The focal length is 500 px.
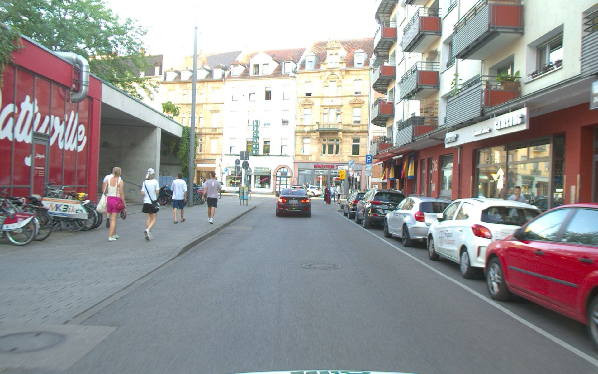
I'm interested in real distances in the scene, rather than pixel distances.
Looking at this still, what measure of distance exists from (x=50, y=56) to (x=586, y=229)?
15.2 metres

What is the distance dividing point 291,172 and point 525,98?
57700 mm

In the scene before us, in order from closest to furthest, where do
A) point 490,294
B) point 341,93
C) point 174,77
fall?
point 490,294 < point 341,93 < point 174,77

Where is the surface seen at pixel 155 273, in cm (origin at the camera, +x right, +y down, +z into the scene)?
(-272, 155, 919)

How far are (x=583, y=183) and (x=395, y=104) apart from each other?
25388 millimetres

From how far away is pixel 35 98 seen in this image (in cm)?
1482

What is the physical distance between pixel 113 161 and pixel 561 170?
2237 cm

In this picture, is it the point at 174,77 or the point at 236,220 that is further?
the point at 174,77

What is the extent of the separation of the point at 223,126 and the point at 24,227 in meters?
66.4

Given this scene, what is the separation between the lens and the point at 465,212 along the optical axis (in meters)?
9.99

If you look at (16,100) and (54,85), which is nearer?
(16,100)

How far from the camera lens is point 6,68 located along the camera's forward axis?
13176 millimetres

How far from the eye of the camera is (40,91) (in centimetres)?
1507

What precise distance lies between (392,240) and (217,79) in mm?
64645

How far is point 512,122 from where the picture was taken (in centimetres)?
1535

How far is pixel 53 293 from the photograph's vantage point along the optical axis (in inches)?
279

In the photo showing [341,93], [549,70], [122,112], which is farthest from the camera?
[341,93]

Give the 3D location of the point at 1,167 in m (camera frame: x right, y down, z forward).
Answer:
(-7.94, -0.41, 13.19)

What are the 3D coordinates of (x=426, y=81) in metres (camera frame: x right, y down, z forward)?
(6.65, -5.34, 27.38)

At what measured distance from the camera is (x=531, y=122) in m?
16.7

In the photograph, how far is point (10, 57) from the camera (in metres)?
13.2

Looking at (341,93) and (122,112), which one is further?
(341,93)

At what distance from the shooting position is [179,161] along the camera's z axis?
3738 cm
